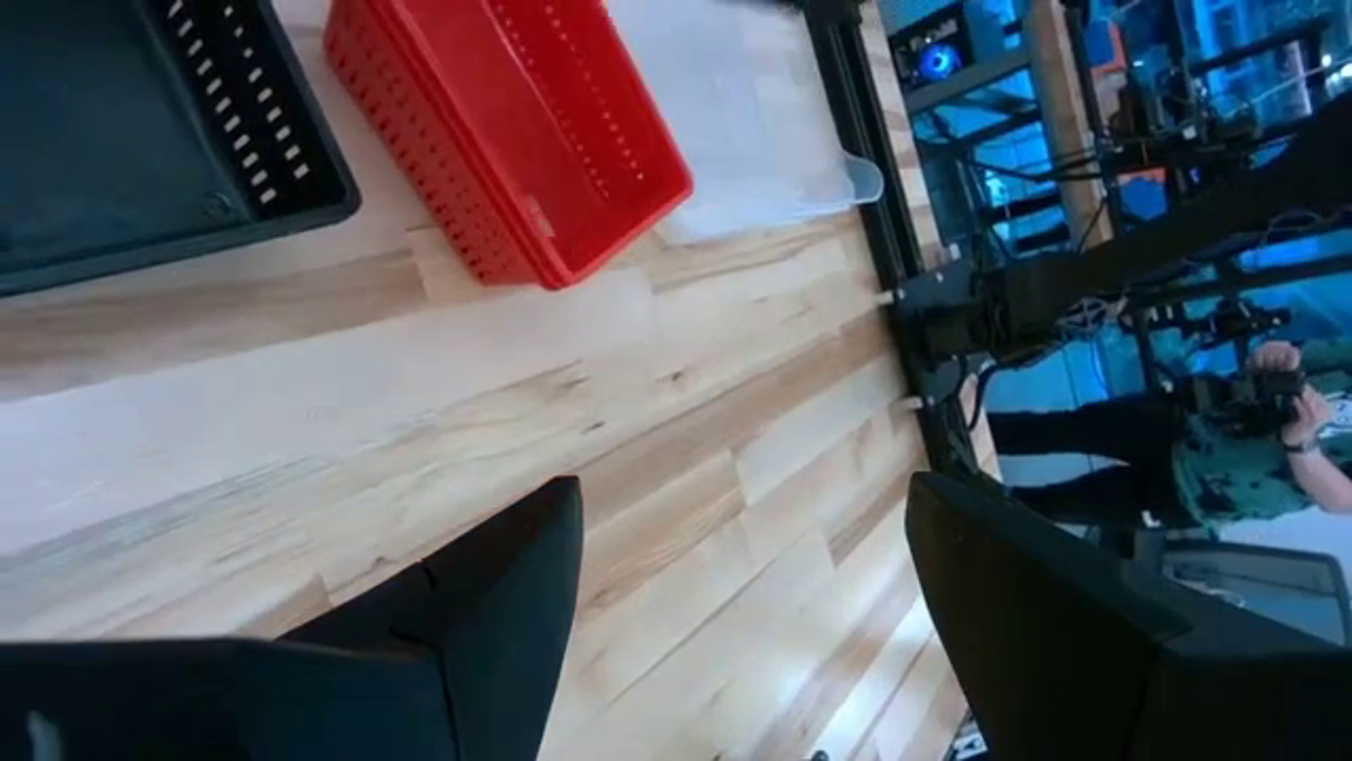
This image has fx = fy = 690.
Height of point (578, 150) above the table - 2.0 centimeters.
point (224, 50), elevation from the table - 2.5 centimeters.
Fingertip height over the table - 22.5 centimeters.
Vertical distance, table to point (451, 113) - 6.6 centimeters.
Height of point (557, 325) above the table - 0.0 centimeters.
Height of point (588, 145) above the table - 2.7 centimeters.
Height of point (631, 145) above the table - 5.0 centimeters.
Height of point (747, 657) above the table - 0.0 centimeters.
